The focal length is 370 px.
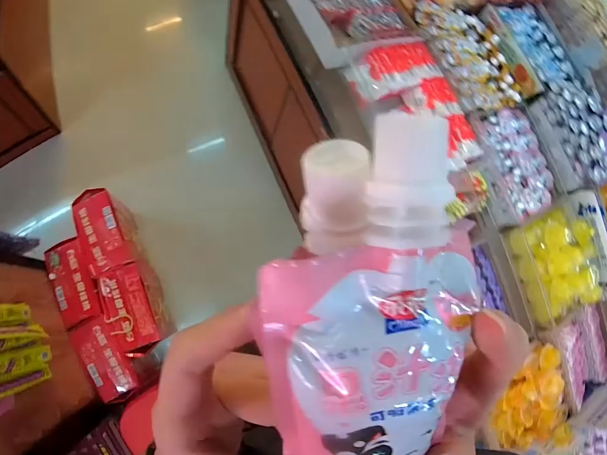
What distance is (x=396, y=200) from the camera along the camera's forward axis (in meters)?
0.072

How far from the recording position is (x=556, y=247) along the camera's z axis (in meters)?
0.799

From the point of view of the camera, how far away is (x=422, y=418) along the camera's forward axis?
88mm

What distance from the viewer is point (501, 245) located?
0.892 m

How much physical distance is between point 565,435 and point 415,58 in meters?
1.119

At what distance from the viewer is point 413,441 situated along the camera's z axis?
0.091 m

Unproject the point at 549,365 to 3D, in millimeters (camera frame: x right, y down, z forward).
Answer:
(640, 357, 759)

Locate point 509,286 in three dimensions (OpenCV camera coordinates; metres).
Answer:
(0.569, 0.159, 0.902)

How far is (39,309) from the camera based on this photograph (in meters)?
0.931

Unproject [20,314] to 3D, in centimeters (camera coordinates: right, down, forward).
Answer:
(-68.2, 18.9, 67.0)

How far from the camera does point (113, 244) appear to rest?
106.1 cm

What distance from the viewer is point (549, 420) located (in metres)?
0.735

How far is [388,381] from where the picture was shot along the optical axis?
80 mm
